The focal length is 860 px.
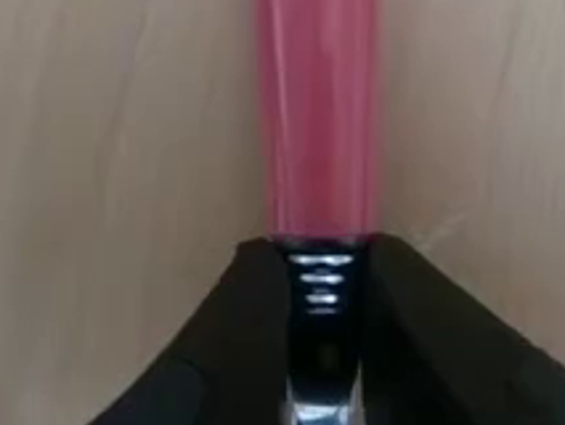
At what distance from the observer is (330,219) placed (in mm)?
97

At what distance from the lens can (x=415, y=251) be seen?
101 mm

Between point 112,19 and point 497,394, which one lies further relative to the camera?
point 112,19

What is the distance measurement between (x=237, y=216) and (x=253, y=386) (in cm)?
3.5

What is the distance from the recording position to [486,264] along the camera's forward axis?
101 mm

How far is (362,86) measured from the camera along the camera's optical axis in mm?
95

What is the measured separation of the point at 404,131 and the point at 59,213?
42mm

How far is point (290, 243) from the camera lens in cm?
9.8

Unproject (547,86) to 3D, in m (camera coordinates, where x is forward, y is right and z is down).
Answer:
(0.098, 0.030, -0.014)

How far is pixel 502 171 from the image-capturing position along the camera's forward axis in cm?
9.9

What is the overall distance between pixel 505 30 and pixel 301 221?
0.104ft

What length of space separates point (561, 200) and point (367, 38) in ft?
0.09

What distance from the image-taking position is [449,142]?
9.9 centimetres

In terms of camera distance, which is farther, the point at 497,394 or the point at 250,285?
the point at 250,285

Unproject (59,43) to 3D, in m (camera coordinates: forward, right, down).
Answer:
(0.100, -0.027, -0.020)

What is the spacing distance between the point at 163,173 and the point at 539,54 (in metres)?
0.04

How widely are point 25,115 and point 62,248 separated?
0.02 metres

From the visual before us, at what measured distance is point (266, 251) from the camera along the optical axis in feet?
0.33

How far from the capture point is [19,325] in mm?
104

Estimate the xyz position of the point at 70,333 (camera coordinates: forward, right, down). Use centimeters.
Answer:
(10.4, -2.6, 1.4)
